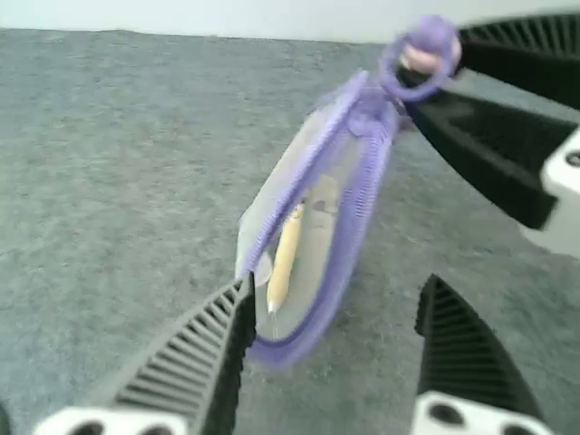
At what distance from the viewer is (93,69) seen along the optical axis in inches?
17.28

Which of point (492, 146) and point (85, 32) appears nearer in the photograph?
point (492, 146)

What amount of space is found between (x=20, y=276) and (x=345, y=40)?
1.449 feet

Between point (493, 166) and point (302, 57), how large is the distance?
0.429m

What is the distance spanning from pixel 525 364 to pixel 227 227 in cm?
27.7

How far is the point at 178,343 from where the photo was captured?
0.097 m

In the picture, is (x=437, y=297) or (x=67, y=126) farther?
(x=67, y=126)

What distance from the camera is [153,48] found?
0.470m

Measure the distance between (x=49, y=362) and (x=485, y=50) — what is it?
32.1 centimetres

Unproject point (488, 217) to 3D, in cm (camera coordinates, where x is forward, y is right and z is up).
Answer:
(41.7, 20.2, 0.1)

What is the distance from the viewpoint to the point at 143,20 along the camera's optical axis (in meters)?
0.467

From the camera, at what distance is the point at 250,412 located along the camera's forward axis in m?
0.293

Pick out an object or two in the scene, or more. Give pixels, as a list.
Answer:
- yellow pencil [284,255]

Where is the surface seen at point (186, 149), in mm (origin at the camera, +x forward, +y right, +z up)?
(402, -101, 67)

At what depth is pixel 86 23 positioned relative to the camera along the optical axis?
46.1cm

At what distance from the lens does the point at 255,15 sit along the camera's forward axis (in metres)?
0.481

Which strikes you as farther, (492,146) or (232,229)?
(232,229)

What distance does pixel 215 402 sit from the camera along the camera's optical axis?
0.086 m
